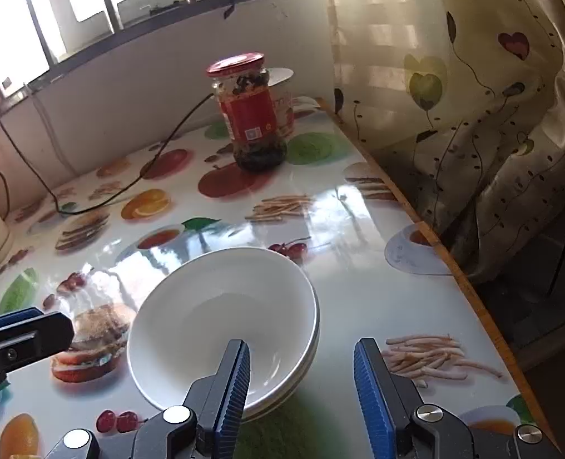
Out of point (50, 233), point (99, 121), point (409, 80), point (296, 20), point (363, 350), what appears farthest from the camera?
point (99, 121)

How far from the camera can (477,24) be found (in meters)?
0.370

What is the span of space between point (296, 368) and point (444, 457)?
9.4cm

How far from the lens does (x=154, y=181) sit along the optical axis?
0.470 meters

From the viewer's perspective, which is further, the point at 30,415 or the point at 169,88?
the point at 169,88

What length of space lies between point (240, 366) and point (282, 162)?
1.128ft

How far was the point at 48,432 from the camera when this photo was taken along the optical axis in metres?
0.195

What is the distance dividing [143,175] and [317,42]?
367 mm

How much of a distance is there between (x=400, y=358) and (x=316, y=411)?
2.45 inches

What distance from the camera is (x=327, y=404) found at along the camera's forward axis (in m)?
0.183

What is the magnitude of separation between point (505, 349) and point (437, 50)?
0.344 metres

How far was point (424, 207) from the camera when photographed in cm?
45.9

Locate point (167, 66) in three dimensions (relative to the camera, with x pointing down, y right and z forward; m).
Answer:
(-0.283, -0.199, 0.519)

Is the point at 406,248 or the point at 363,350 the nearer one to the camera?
the point at 363,350

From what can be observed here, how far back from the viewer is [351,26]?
41.9 cm

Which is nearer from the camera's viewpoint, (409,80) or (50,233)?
(409,80)

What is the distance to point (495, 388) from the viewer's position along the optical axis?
15.9 cm

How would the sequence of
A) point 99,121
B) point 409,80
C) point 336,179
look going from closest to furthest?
point 336,179, point 409,80, point 99,121

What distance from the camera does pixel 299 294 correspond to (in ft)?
0.601

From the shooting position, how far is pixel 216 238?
0.329 meters

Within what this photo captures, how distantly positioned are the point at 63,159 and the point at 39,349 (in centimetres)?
58.9

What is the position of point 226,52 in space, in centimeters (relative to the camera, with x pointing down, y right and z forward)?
(-30.4, -9.7, 52.4)

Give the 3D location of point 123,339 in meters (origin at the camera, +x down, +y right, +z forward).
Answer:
(0.090, -0.137, 0.257)
